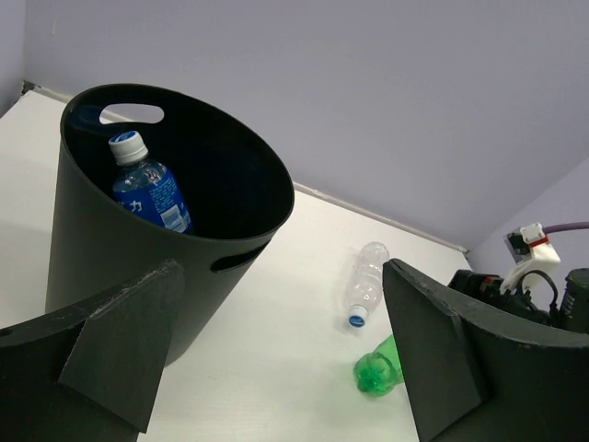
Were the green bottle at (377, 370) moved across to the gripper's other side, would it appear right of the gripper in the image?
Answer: No.
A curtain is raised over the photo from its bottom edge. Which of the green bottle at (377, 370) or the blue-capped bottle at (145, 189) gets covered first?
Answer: The green bottle.
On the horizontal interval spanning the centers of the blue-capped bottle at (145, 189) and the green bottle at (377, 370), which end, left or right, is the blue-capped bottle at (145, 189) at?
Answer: Left.
